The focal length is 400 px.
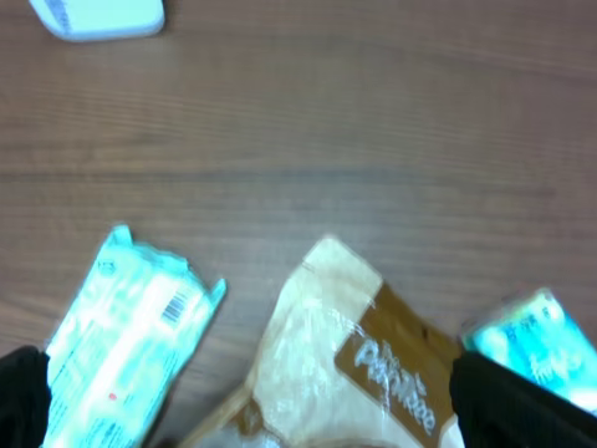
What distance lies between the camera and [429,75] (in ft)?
0.953

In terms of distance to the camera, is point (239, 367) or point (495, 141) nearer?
point (239, 367)

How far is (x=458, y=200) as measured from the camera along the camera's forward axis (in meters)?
0.268

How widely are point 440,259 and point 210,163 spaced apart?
6.26 inches

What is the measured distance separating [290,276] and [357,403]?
0.081 metres

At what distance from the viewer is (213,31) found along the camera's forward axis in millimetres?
293

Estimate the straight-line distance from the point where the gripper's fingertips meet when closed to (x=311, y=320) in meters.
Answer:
0.125

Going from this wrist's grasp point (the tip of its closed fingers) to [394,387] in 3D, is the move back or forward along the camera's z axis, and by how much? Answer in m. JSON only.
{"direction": "forward", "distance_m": 0.110}

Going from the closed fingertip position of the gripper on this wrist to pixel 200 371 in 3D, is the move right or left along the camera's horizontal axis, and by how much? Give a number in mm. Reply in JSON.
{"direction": "left", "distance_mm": 48}

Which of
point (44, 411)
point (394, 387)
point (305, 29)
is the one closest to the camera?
point (44, 411)

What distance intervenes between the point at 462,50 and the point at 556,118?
0.256 ft

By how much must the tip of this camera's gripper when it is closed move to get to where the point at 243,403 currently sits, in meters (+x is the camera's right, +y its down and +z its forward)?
(-0.020, 0.062, 0.121)

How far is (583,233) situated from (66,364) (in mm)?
314

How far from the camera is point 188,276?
0.765 feet

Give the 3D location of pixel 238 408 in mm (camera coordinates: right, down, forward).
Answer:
(-33, 99, 215)

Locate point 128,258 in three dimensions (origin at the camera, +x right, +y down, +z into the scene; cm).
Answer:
(-9.8, 2.0, 22.5)

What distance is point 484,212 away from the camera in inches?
10.51

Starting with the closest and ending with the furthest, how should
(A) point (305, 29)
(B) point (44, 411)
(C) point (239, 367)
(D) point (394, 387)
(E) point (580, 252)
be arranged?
(B) point (44, 411)
(D) point (394, 387)
(C) point (239, 367)
(E) point (580, 252)
(A) point (305, 29)

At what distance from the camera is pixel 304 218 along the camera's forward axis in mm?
260

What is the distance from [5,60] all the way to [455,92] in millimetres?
329

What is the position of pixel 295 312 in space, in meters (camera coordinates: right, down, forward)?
(-0.002, 0.048, 0.219)

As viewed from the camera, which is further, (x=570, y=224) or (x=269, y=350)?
(x=570, y=224)

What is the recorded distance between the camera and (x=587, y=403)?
218 millimetres

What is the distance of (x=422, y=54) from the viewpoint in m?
0.295

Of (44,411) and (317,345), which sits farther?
(317,345)

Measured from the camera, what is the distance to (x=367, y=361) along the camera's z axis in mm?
209
